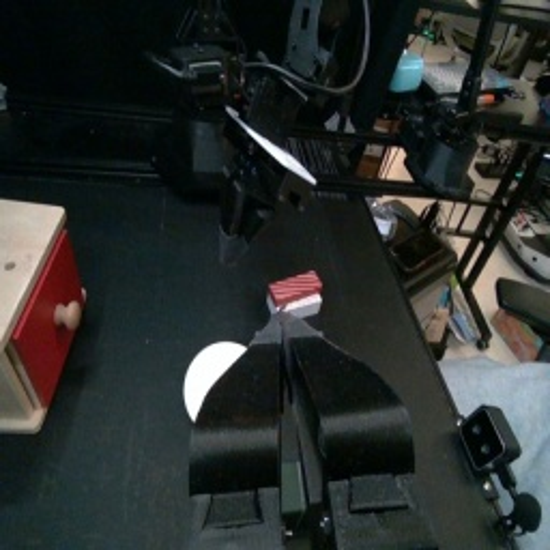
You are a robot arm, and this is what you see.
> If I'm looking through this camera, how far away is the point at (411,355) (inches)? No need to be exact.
19
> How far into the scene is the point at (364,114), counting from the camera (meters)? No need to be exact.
0.82
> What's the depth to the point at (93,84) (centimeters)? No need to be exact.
69
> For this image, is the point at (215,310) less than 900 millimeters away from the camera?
yes
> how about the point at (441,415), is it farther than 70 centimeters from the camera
no
